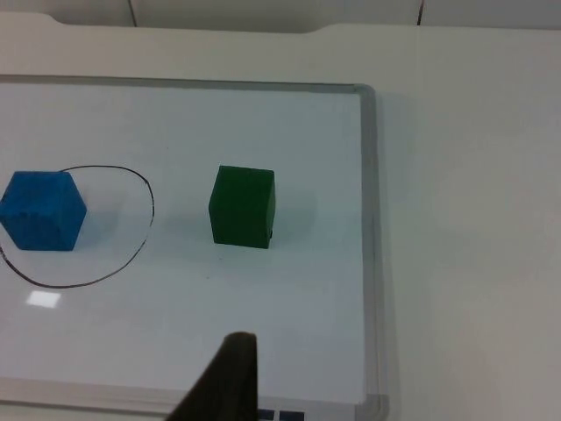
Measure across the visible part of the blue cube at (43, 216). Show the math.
Actual size ≈ 6.8 cm
Opposite edges: (43, 172), (43, 250)
Apparent size = 250 − 172 = 78 px
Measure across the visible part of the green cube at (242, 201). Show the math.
Actual size ≈ 6.7 cm
Opposite edges: (238, 244), (246, 168)
Apparent size = √((246 − 238)² + (244 − 168)²) = 76 px
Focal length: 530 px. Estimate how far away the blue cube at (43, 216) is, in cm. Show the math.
Distance from the camera = focal length × actual size / apparent size = 530 × 6.8 / 78 = 46.2 cm
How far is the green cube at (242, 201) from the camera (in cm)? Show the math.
Distance from the camera = focal length × actual size / apparent size = 530 × 6.7 / 76 = 46.7 cm
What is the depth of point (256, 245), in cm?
46.9
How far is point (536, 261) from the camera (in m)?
0.456
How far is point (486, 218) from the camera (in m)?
0.489
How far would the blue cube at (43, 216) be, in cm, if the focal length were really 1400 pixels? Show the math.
Distance from the camera = focal length × actual size / apparent size = 1400 × 6.8 / 78 = 122.1 cm
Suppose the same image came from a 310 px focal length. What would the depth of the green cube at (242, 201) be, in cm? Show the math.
Distance from the camera = focal length × actual size / apparent size = 310 × 6.7 / 76 = 27.3 cm
